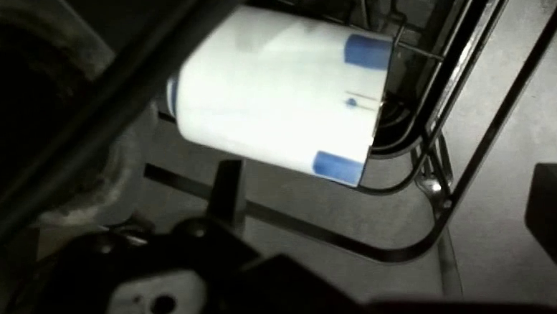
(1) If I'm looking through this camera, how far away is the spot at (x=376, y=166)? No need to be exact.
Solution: 0.36 m.
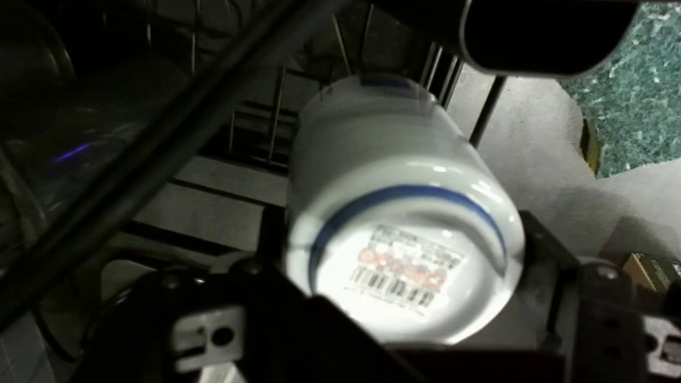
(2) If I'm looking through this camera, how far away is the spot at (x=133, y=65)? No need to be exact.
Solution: 0.27 m.
